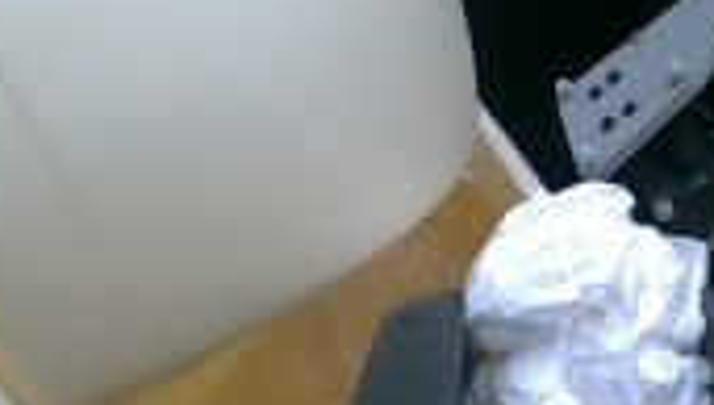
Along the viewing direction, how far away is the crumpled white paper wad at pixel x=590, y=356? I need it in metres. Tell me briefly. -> Roughly 0.093 m.
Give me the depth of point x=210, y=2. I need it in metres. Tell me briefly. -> Its depth is about 0.093 m.
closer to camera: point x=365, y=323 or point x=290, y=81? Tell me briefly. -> I'd say point x=290, y=81.
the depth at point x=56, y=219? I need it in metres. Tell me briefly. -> About 0.087 m.
